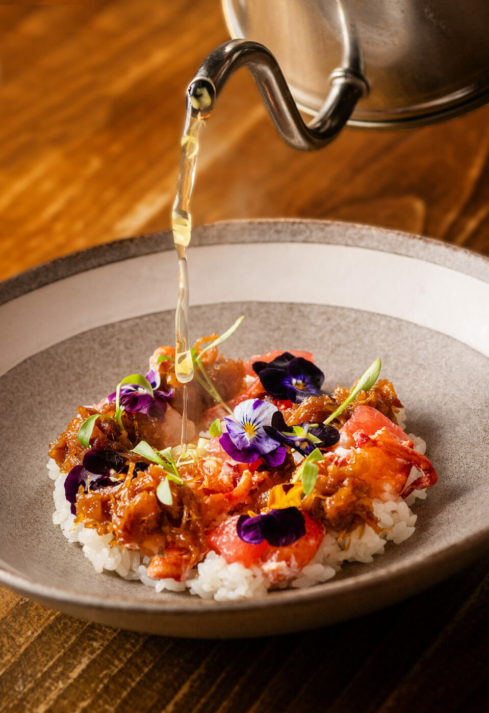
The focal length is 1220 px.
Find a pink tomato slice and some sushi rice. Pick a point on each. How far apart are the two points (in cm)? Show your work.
Pink tomato slice: pixel (372, 423), depth ≈ 49.2 cm
Sushi rice: pixel (235, 572), depth ≈ 44.2 cm
Offset in the image plane ≈ 7.5 cm
Depth offset = 49.2 - 44.2 = 5.0 cm
Straight-line distance = sqrt(offset in the image plane^2 + depth offset^2) = sqrt(7.5^2 + 5.0^2) = 9.0 cm
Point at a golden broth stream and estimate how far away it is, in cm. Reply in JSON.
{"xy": [185, 236], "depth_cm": 49.1}
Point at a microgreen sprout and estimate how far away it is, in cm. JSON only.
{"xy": [201, 368], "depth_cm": 53.2}
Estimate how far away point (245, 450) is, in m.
0.483
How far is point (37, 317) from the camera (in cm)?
58.4
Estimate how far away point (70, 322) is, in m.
0.590
